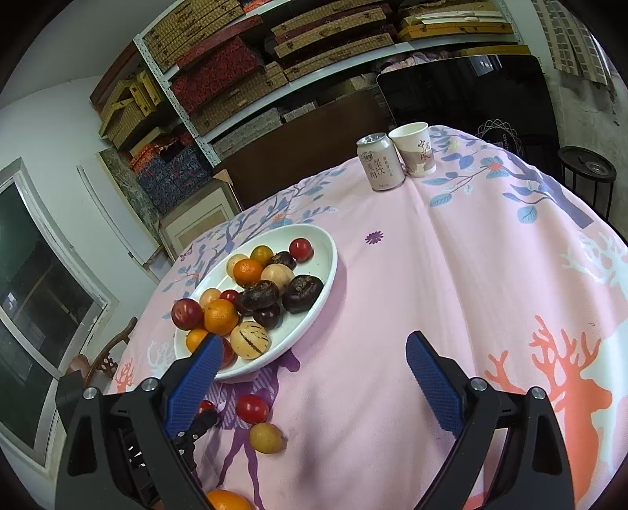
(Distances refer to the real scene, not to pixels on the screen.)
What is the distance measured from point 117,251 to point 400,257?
1.519 m

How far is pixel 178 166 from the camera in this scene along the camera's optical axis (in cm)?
120.8

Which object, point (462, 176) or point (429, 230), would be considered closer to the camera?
point (429, 230)

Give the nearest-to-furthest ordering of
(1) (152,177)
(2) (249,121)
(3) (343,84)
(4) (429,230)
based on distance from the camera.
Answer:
(4) (429,230) → (3) (343,84) → (2) (249,121) → (1) (152,177)

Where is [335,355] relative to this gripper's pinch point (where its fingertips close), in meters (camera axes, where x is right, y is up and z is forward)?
(0.017, -0.042, 0.081)

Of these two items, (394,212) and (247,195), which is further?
(247,195)

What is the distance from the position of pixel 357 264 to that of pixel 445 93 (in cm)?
99.9

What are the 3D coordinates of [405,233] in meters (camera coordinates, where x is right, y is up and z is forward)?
(0.111, 0.043, 0.284)

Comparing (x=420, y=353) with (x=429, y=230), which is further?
(x=429, y=230)

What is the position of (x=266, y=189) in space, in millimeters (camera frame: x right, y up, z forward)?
(-249, 396, 1156)

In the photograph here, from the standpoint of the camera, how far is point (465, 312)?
170 mm

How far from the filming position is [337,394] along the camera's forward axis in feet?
0.588

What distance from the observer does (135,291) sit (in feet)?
3.773

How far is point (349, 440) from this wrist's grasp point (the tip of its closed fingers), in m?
0.095

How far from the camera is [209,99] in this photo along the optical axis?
0.846 m

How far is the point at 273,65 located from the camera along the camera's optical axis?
2.621ft

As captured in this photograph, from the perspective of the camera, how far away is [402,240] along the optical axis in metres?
0.278

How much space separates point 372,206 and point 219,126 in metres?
1.063

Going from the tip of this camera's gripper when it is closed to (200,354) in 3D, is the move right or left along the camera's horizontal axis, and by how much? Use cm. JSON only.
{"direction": "left", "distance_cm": 4.9}

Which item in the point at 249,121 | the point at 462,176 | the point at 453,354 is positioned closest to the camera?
the point at 453,354

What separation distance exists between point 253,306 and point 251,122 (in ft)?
3.714

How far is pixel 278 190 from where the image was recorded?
1.156m

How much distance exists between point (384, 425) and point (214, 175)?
128.8 centimetres

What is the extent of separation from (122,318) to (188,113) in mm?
1150

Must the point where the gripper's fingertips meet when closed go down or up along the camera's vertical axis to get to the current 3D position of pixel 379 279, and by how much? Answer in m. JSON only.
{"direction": "up", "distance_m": 0.024}

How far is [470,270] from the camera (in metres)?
0.193

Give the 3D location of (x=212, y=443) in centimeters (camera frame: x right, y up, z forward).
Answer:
(-10.7, -18.1, 18.4)
